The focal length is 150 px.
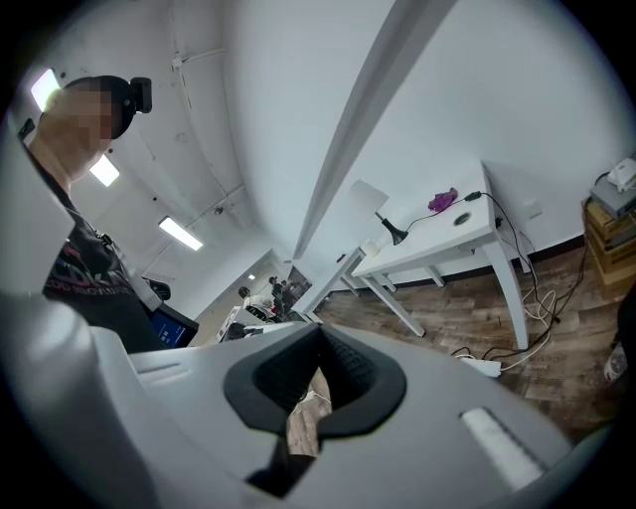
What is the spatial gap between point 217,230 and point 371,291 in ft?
11.84

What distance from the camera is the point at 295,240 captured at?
2662 millimetres

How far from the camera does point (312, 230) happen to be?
2.28 meters

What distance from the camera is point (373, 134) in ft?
2.54

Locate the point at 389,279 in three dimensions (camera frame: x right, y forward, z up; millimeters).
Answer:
(834, 1714, -356)

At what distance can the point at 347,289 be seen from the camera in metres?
3.07

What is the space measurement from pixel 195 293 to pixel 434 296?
4727 mm

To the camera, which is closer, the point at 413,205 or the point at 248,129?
the point at 413,205

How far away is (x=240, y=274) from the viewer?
11.698 feet

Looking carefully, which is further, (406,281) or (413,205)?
(406,281)

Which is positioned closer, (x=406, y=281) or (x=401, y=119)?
(x=401, y=119)

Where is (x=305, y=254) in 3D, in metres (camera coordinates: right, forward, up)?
(-0.329, 3.267, -0.074)

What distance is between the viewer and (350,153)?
3.241 ft

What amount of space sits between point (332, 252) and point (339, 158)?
1.45m

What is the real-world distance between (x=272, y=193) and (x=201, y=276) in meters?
3.10

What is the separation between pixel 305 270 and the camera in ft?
13.24

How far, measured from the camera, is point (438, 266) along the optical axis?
1.06m

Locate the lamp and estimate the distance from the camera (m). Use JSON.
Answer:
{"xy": [365, 204], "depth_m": 0.651}
